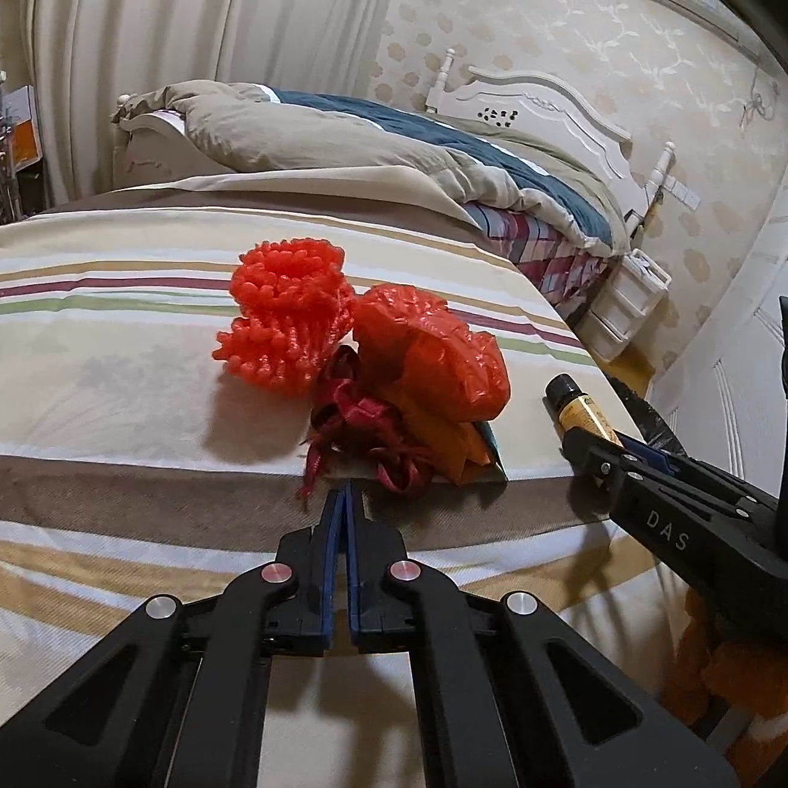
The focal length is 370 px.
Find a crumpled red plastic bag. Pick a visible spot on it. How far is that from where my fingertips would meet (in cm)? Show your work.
Where the fingertips would meet: pixel (338, 504), depth ≈ 13.1 cm
Crumpled red plastic bag: pixel (435, 364), depth ≈ 12.3 cm
Ahead = object depth − fingertip depth = 12.3 − 13.1 = -0.8 cm
Right of the fingertips ≈ 3.3 cm
Down from the fingertips ≈ -4.9 cm
Total distance = √(ahead² + right² + down²) = √((-0.8)² + 3.3² + (-4.9)²) = 6.0 cm
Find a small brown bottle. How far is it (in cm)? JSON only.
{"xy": [577, 410], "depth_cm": 17.0}
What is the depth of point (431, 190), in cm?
30.5
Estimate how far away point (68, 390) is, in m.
0.131
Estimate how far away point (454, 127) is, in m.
1.557
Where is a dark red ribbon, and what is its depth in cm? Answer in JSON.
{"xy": [368, 425], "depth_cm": 13.2}
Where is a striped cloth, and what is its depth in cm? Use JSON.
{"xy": [35, 364], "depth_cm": 13.5}
